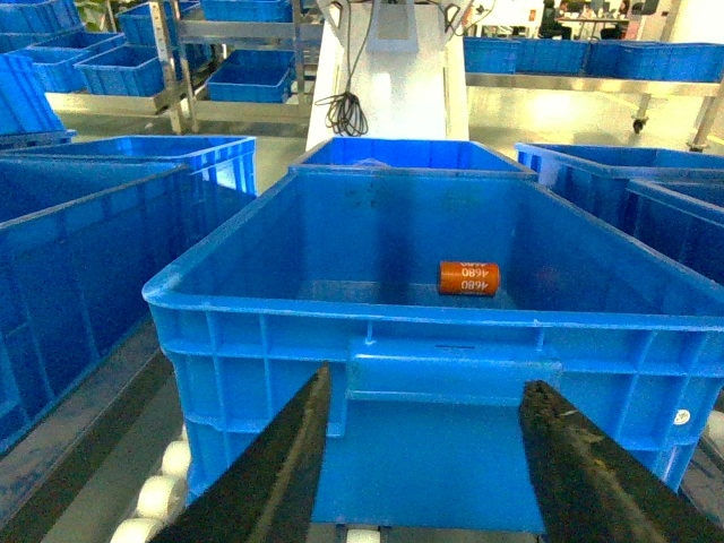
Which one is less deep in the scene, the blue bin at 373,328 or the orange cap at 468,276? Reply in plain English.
Comparing the blue bin at 373,328 and the orange cap at 468,276, the smaller distance from the camera belongs to the blue bin.
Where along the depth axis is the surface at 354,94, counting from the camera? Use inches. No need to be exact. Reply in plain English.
Seen from the camera, the surface at 354,94 lies at a depth of 52 in.
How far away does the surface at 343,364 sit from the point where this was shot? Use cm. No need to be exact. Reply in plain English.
From where the picture was taken, the surface at 343,364 is about 23 cm away.
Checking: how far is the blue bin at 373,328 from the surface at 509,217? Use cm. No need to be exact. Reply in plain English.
The Euclidean distance from the blue bin at 373,328 to the surface at 509,217 measures 44 cm.
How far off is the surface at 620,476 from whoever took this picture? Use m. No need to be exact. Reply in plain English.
The camera sees the surface at 620,476 at a depth of 0.07 m.
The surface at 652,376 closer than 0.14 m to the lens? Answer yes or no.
No
